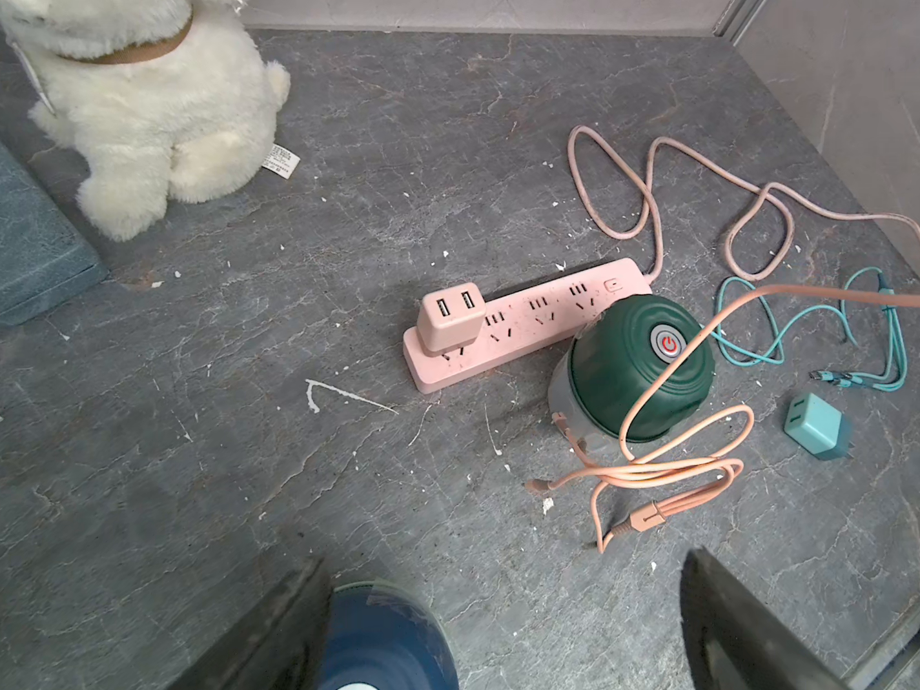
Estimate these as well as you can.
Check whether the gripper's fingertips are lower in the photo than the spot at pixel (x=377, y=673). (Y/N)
N.
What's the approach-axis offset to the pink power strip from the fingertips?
26.4 cm.
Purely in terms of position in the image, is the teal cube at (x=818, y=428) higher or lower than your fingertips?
Higher.
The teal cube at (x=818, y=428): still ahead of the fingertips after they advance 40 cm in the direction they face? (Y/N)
N.
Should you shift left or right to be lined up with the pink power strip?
Right.
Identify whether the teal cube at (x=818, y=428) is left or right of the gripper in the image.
Right.
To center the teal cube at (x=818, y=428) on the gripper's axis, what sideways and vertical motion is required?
Right: 28.2 cm, down: 15.6 cm.
